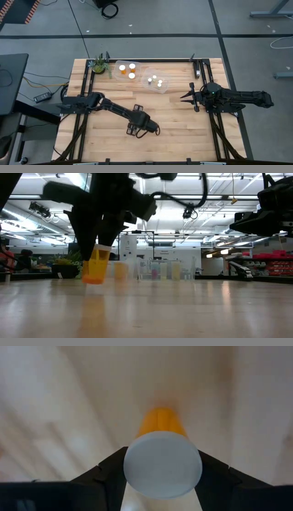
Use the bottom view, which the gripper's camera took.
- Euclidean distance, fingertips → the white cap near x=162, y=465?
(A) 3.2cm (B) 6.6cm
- A
